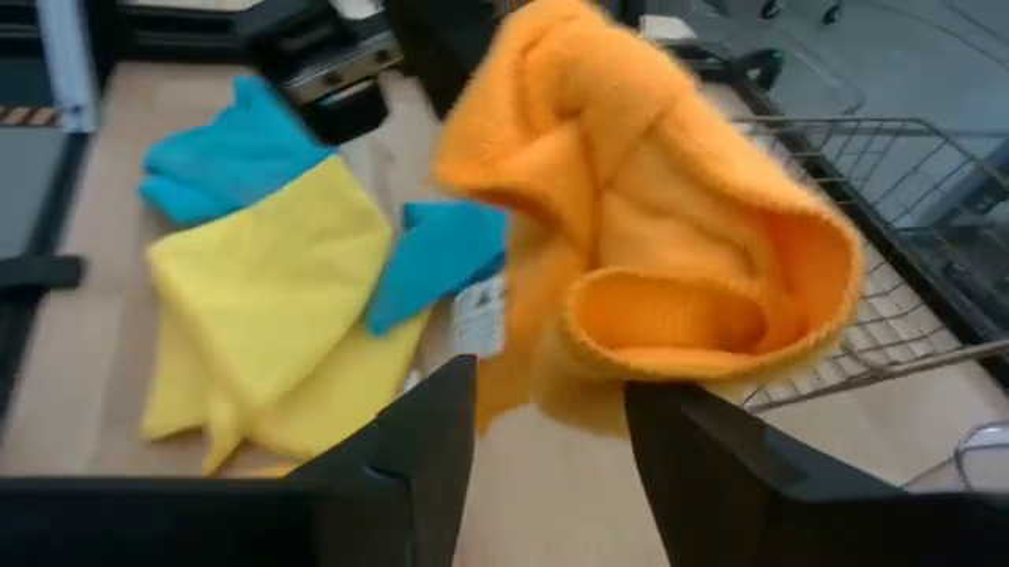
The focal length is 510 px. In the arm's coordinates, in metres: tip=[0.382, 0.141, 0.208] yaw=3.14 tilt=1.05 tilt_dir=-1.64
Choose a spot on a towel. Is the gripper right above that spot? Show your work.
Towel: pixel (662, 268)
Going straight down, the gripper lands at: (558, 372)
Offset right in the image ≈ 0.017 m
Offset up in the image ≈ 0.012 m
Image right, in the arm's axes = (cos(yaw), sin(yaw)) = (cos(3.14), sin(3.14)) = (-1.000, 0.002)
Image up, in the arm's axes = (-sin(yaw), cos(yaw)) = (-0.002, -1.000)
Move = offset right × image right + offset up × image up = 0.017 × (-1.000, 0.002) + 0.012 × (-0.002, -1.000) = (-0.017, -0.012) m
Target = tip + move = (0.382, 0.141) + (-0.017, -0.012) = (0.365, 0.129) m
Distance to move = √((-0.017)² + (-0.012)²) = 0.021 m
Lined up (within 0.02 m)? 0.021 ≥ 0.02, so no
